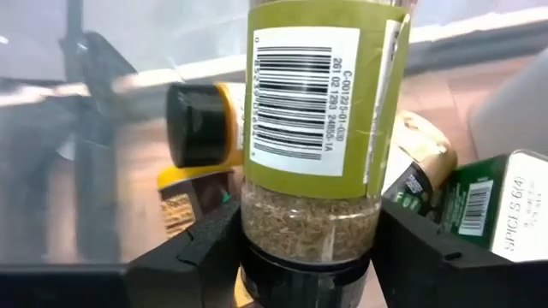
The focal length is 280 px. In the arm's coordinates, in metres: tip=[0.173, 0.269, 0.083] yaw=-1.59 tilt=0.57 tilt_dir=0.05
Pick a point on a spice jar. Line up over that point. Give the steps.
Spice jar: pixel (321, 111)
Going straight down, the gripper lands at: (302, 205)
Error right in the picture ≈ 0.003 m
Error up in the picture ≈ 0.019 m
Picture right, in the arm's axes = (cos(yaw), sin(yaw)) = (cos(-1.59), sin(-1.59)) = (-0.019, -1.000)
Picture up, in the arm's axes = (-sin(yaw), cos(yaw)) = (1.000, -0.019)
Move = error right * picture right + error up * picture up = 0.003 * (-0.019, -1.000) + 0.019 * (1.000, -0.019) = (0.019, -0.003) m
Goal = tip + move = (0.173, 0.269) + (0.019, -0.003) = (0.192, 0.266) m
Distance to move = sqrt(0.019^2 + (-0.003)^2) = 0.019 m
Lined up already (within 0.02 m)? 0.019 < 0.02, so yes
